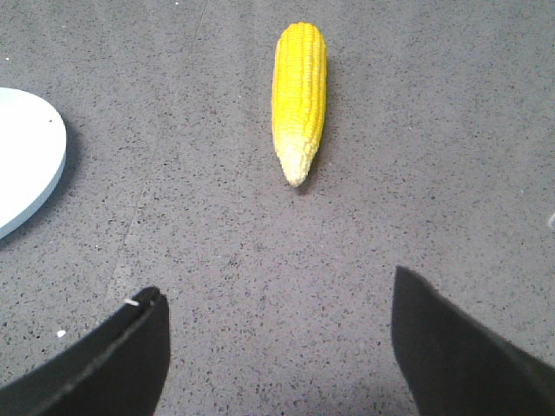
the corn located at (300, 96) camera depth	35.5 centimeters
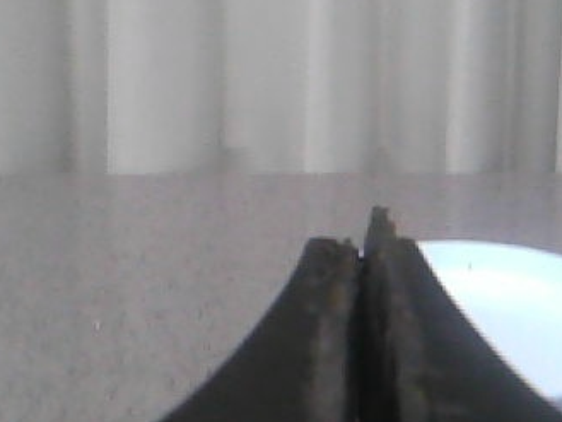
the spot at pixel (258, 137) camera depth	78.2 centimeters
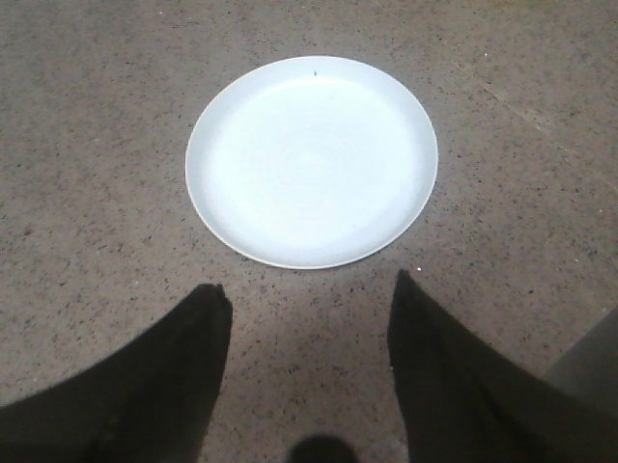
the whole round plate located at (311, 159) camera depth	36.0 centimeters
